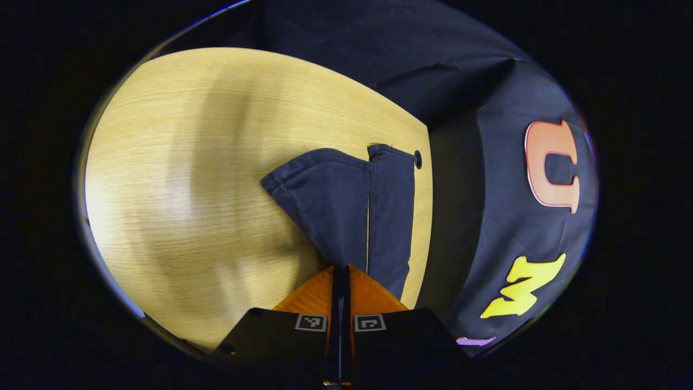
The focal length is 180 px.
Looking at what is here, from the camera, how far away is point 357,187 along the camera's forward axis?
239 mm

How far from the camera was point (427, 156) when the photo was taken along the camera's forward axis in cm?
52.0

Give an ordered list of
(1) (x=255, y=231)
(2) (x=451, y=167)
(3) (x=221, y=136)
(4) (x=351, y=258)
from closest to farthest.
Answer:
1. (3) (x=221, y=136)
2. (1) (x=255, y=231)
3. (4) (x=351, y=258)
4. (2) (x=451, y=167)

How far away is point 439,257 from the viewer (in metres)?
0.543

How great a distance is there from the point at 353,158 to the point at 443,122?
1.567 feet

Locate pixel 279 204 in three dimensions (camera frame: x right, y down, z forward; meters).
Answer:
(-0.066, 0.006, 0.165)

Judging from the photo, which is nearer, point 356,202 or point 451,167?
point 356,202

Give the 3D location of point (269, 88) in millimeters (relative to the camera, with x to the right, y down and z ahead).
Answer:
(-86, -143, 145)

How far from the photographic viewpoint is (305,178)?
0.173m

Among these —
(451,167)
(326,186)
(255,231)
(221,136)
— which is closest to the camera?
(221,136)

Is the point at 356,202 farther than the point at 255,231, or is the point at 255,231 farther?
the point at 356,202

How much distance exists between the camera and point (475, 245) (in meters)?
0.416

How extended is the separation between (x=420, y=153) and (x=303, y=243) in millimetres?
444

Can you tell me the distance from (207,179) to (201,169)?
0.012 meters

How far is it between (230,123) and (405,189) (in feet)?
1.159

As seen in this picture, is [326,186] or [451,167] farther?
[451,167]

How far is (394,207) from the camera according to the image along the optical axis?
13.22 inches

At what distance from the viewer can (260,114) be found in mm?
145

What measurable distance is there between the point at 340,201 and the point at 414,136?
0.366 m

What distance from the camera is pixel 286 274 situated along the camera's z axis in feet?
0.576

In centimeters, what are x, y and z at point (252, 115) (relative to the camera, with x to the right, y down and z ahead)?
(-9.5, -9.7, 13.9)

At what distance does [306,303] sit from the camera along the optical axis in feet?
0.261

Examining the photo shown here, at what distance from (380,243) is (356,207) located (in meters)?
0.116
